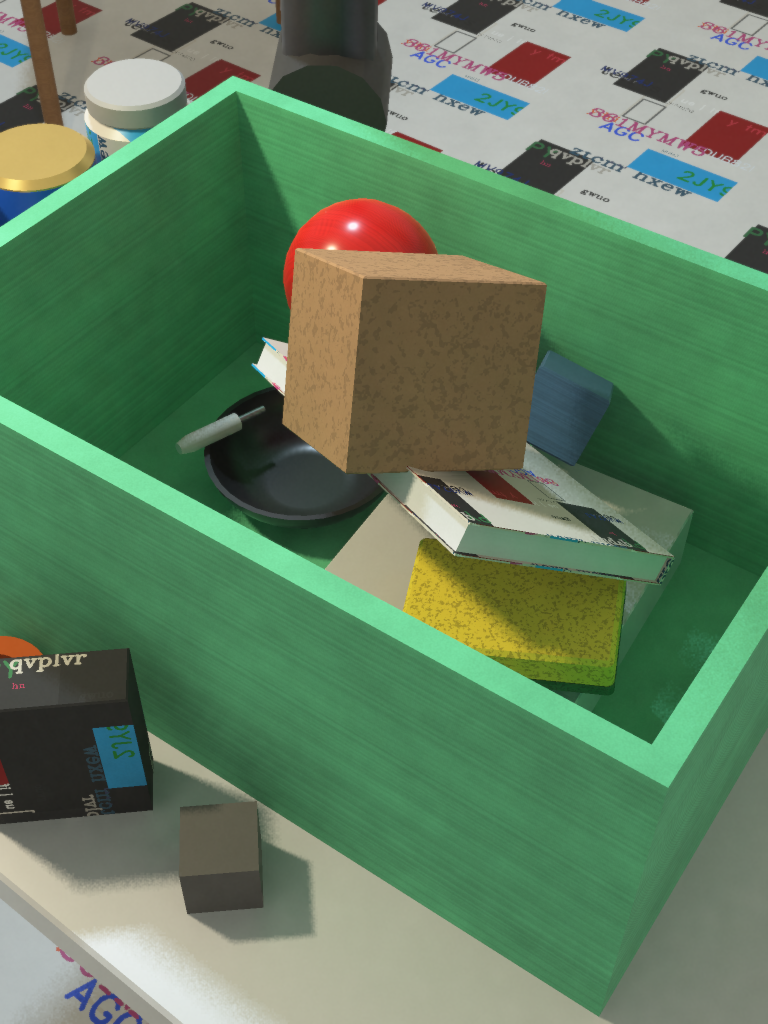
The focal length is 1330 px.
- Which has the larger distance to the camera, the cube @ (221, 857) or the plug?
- the plug
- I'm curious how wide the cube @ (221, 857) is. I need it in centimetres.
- 3.3 centimetres
